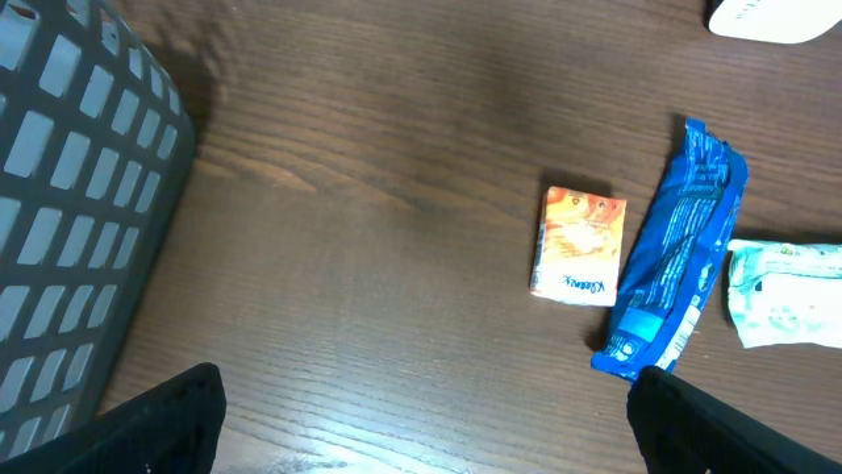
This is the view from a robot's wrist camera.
After a horizontal flip of this frame, like a selfie preview, where would the orange packet at (580,236) appear: left or right?
A) left
B) right
Answer: A
Would a small pan to the right move the blue packet at (674,265) closer to the edge of the picture?
A) yes
B) no
Answer: B
